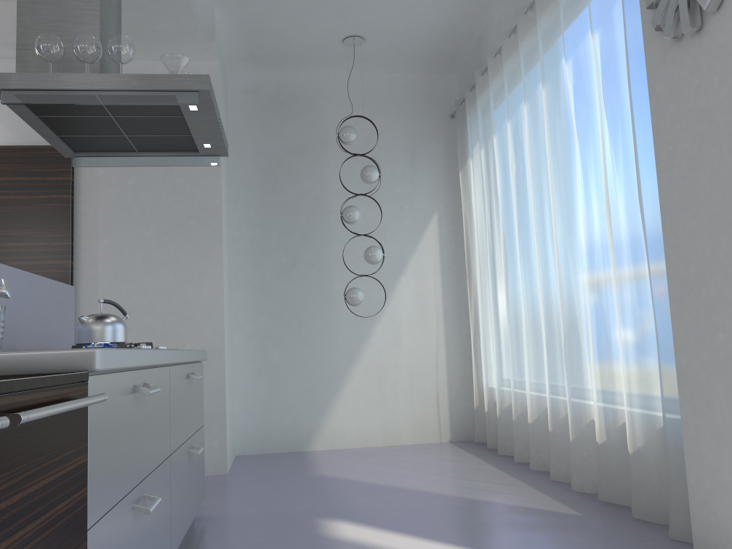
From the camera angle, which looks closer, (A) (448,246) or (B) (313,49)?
(B) (313,49)

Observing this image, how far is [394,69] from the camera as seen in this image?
20.1ft

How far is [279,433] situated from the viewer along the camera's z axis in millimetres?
5695

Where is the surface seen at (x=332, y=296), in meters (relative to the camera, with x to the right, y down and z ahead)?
(-0.31, 0.20, 5.90)

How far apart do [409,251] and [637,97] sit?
10.6ft

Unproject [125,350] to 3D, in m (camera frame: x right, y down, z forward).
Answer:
(-0.67, 0.21, 1.78)

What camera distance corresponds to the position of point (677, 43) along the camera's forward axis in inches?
102

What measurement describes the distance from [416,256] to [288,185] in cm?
137

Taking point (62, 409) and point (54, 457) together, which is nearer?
point (62, 409)

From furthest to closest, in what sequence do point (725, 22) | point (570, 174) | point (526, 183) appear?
point (526, 183) > point (570, 174) > point (725, 22)

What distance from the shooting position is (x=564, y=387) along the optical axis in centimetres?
398

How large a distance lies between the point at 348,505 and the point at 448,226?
10.3 feet

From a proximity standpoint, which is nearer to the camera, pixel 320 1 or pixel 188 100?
pixel 188 100

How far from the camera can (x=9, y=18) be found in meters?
4.67

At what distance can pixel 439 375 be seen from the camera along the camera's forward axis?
234 inches

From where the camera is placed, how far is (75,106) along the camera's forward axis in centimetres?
295

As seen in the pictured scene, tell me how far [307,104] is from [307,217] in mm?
1090

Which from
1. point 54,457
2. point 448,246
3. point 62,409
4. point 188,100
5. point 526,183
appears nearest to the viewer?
point 62,409

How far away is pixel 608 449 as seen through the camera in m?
3.37

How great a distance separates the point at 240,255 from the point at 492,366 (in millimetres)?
2423

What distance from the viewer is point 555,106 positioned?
3901mm

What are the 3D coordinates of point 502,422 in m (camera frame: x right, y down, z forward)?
(1.06, 1.15, 4.99)

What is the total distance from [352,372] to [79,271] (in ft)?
8.00
